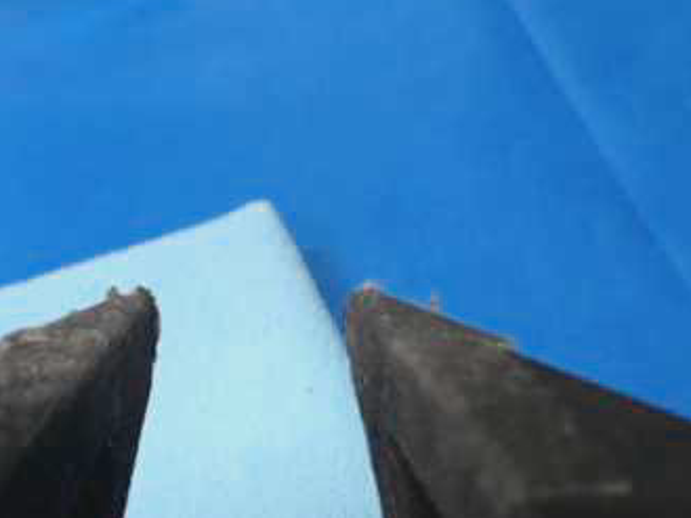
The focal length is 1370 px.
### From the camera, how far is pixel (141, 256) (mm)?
443 mm

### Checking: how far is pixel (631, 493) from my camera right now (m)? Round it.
0.09 m

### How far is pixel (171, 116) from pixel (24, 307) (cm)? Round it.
12 cm

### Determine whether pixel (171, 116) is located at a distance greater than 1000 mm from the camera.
No

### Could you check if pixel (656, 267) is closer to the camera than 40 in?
Yes

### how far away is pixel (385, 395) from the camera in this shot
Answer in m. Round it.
0.13 m

